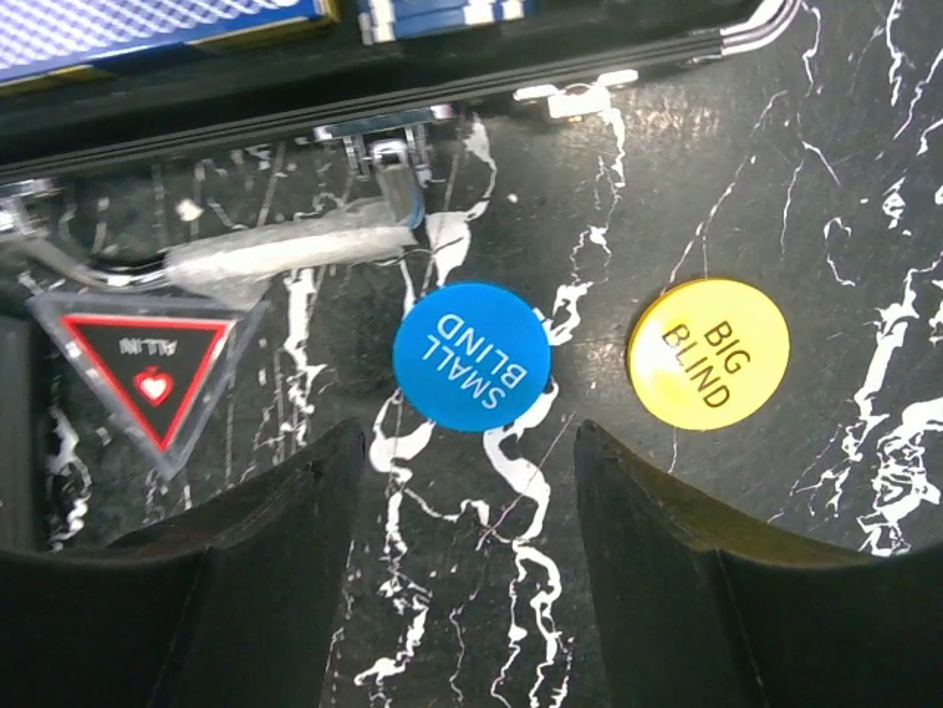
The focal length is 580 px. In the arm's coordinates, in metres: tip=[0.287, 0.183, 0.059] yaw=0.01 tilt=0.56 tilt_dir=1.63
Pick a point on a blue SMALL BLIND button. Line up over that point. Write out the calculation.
Blue SMALL BLIND button: at (472, 360)
Going straight down, the gripper lands at: (471, 383)
Error right in the picture ≈ 0.000 m
Error up in the picture ≈ 0.008 m
Picture right, in the arm's axes = (cos(yaw), sin(yaw)) = (cos(0.01), sin(0.01)) = (1.000, 0.010)
Picture up, in the arm's axes = (-sin(yaw), cos(yaw)) = (-0.010, 1.000)
Move = error right × picture right + error up × picture up = 0.000 × (1.000, 0.010) + 0.008 × (-0.010, 1.000) = (0.000, 0.008) m
Goal = tip + move = (0.287, 0.183) + (0.000, 0.008) = (0.287, 0.191) m
Length of the move = √(0.000² + 0.008²) = 0.008 m
Lined up to begin with (within 0.02 m)? 0.008 < 0.02, so yes
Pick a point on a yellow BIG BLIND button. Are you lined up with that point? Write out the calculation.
Yellow BIG BLIND button: at (707, 353)
Going straight down, the gripper lands at: (471, 383)
Error right in the picture ≈ 0.074 m
Error up in the picture ≈ 0.011 m
Picture right, in the arm's axes = (cos(yaw), sin(yaw)) = (cos(0.01), sin(0.01)) = (1.000, 0.010)
Picture up, in the arm's axes = (-sin(yaw), cos(yaw)) = (-0.010, 1.000)
Move = error right × picture right + error up × picture up = 0.074 × (1.000, 0.010) + 0.011 × (-0.010, 1.000) = (0.074, 0.012) m
Goal = tip + move = (0.287, 0.183) + (0.074, 0.012) = (0.361, 0.195) m
Length of the move = √(0.074² + 0.012²) = 0.075 m
Lined up (within 0.02 m)? 0.075 ≥ 0.02, so no
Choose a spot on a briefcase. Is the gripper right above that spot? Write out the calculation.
Briefcase: at (177, 103)
Going straight down, the gripper lands at: (471, 383)
Error right in the picture ≈ -0.065 m
Error up in the picture ≈ 0.080 m
Picture right, in the arm's axes = (cos(yaw), sin(yaw)) = (cos(0.01), sin(0.01)) = (1.000, 0.010)
Picture up, in the arm's axes = (-sin(yaw), cos(yaw)) = (-0.010, 1.000)
Move = error right × picture right + error up × picture up = -0.065 × (1.000, 0.010) + 0.080 × (-0.010, 1.000) = (-0.066, 0.079) m
Goal = tip + move = (0.287, 0.183) + (-0.066, 0.079) = (0.221, 0.262) m
Length of the move = √((-0.066)² + 0.079²) = 0.103 m
Lined up (within 0.02 m)? 0.103 ≥ 0.02, so no
